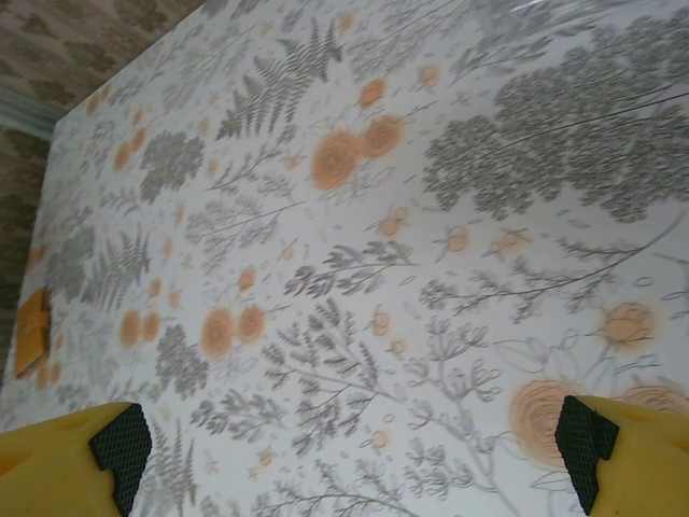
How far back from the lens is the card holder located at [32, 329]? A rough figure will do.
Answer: Approx. 22 in.
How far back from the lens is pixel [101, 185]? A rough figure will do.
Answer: Approx. 22 in.
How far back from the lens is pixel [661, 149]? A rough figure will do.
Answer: Approx. 8 in.
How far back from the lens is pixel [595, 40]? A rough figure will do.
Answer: Approx. 9 in.
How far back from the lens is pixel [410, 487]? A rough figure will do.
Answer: Approx. 9 in.
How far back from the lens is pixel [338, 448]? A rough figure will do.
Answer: Approx. 10 in.
